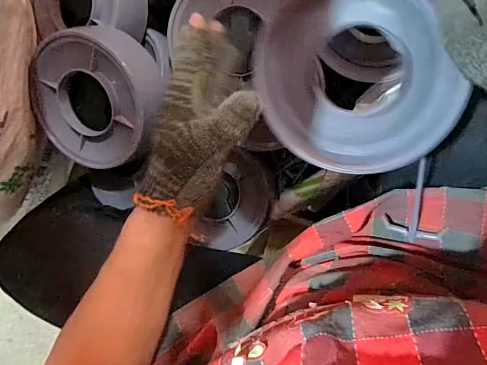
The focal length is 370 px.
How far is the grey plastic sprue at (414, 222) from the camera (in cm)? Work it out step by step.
Opposite edges: (423, 157), (440, 245)
Real size ≈ 9.3 cm
Apparent size = √((440 - 423)² + (245 - 157)²) = 90 px
Depth = focal length · real size / apparent size = 370 · 9.3 / 90 = 38.2 cm
